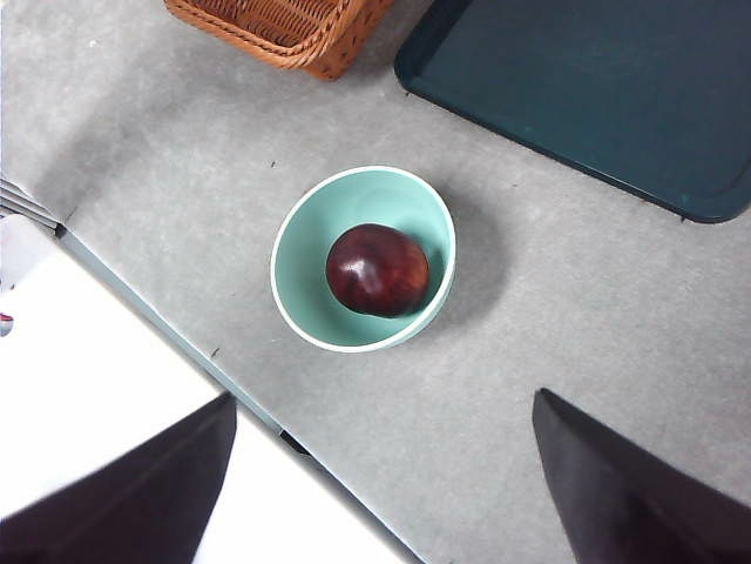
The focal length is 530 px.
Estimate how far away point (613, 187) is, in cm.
33.9
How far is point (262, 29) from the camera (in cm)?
47.9
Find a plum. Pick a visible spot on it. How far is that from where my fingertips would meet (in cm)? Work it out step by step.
Where the fingertips would meet: pixel (389, 407), depth ≈ 12.3 cm
Plum: pixel (376, 270), depth ≈ 31.3 cm
Forward = object depth - fingertip depth = 31.3 - 12.3 = 19.0 cm
Right of the fingertips ≈ -0.6 cm
Down from the fingertips ≈ -3.5 cm
Straight-line distance = √(forward² + right² + down²) = √(19.0² + (-0.6)² + (-3.5)²) = 19.3 cm
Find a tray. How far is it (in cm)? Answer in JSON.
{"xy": [587, 95], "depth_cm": 35.9}
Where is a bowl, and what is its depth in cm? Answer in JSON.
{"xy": [311, 235], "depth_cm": 35.7}
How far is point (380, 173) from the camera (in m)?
0.338
